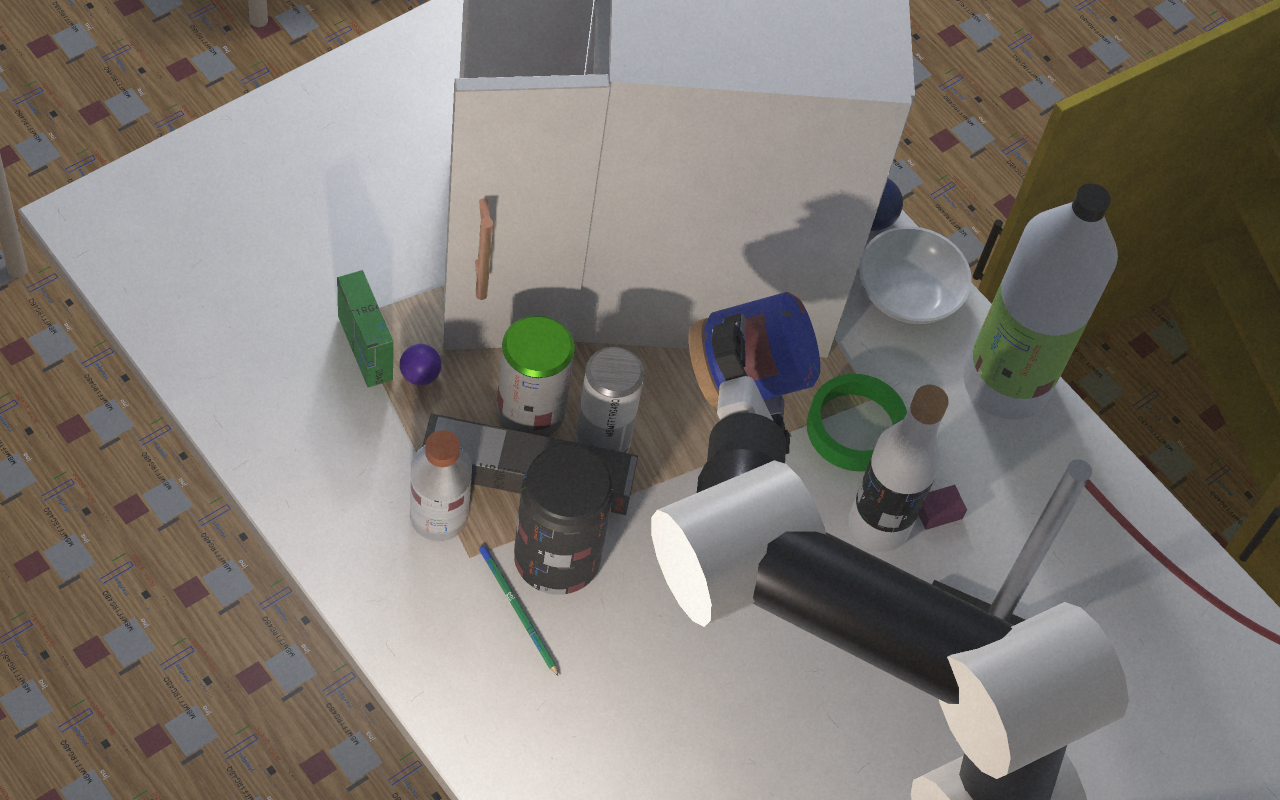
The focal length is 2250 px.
3D distance between the surface at 891,253 and the bottle at 440,487 ... 2 feet
3D distance between the surface at 53,458 and the ball at 420,364 ... 4 feet
3D distance between the box at 365,328 and the surface at 1195,379 ... 5 feet
3D distance between the surface at 836,226 and the surface at 941,505 ... 1 foot
camera depth of the surface at 513,446 ... 7 feet
the box at 365,328 distance from viewpoint ... 7 feet
camera range to the bottle at 440,487 ... 7 feet
camera distance difference the surface at 1195,379 vs the ball at 420,364 ... 4 feet
